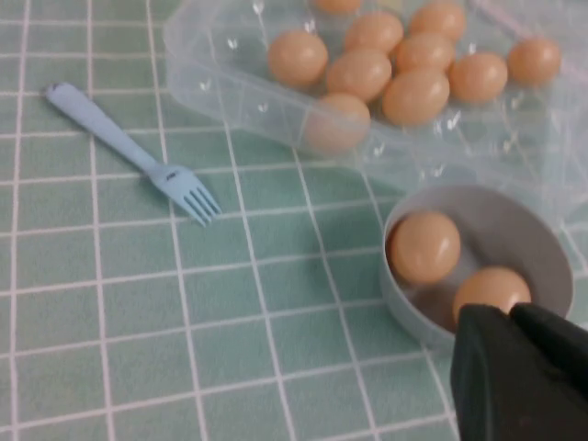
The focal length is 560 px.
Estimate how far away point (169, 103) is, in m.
0.399
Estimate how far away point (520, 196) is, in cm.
35.0
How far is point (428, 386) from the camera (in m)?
0.319
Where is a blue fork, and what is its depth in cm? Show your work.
Position in the image: (137, 152)
Edges: (55, 84), (217, 215)
Apparent size = √((217 − 55)² + (215 − 84)²) = 208 px
Real size ≈ 14.2 cm
Depth = focal length × real size / apparent size = 560 × 14.2 / 208 = 38.2 cm
